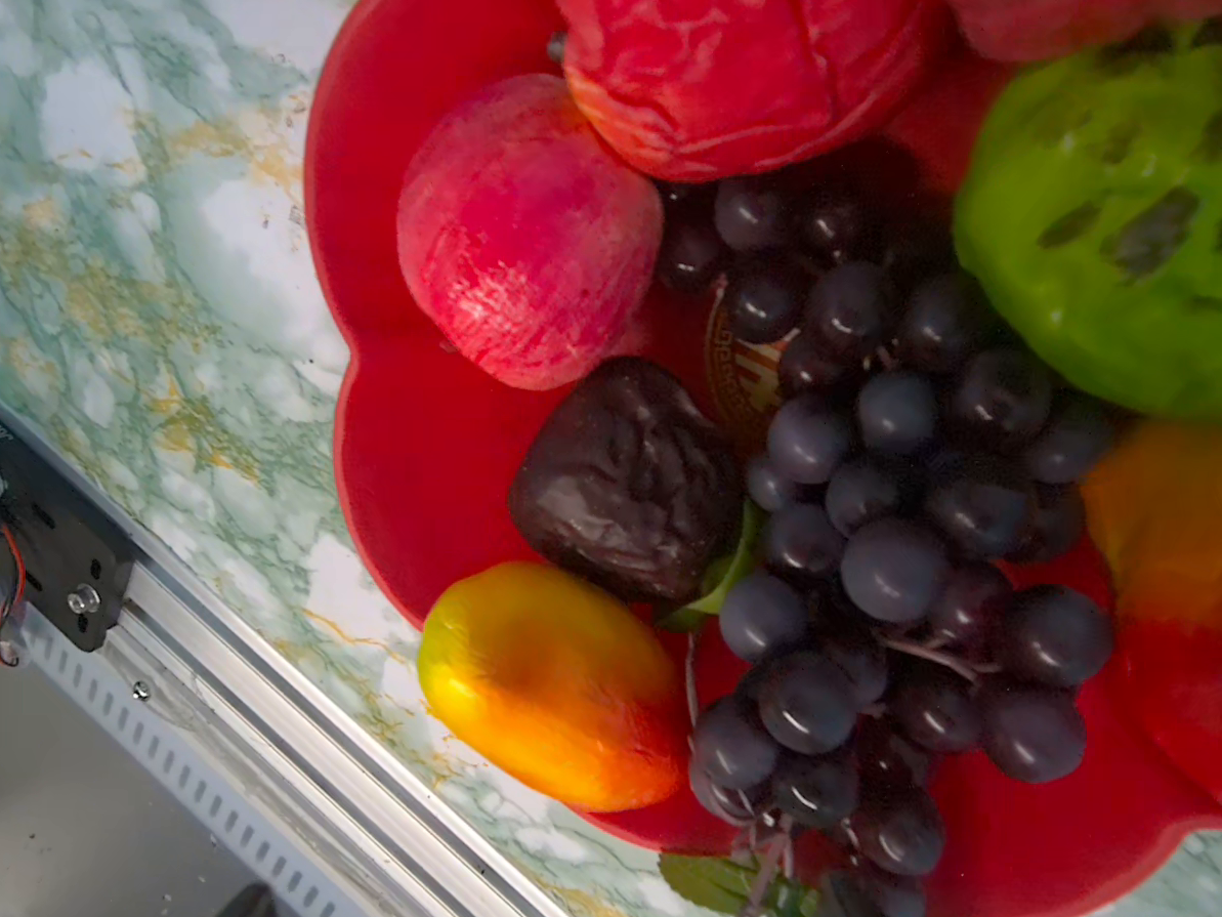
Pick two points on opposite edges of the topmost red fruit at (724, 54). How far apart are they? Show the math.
Actual span ≈ 6.1 cm
Edge pixels: (565, 54), (933, 54)
Span in pixels = 933 - 565 = 368 px
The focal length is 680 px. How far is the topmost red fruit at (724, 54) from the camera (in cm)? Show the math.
Depth = focal length × actual span / span in pixels = 680 × 6.1 / 368 = 11.3 cm
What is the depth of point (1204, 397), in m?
0.105
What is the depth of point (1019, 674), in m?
0.135
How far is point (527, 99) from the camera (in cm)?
13.6
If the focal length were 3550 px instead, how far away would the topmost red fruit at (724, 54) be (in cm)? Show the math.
Depth = focal length × actual span / span in pixels = 3550 × 6.1 / 368 = 58.8 cm
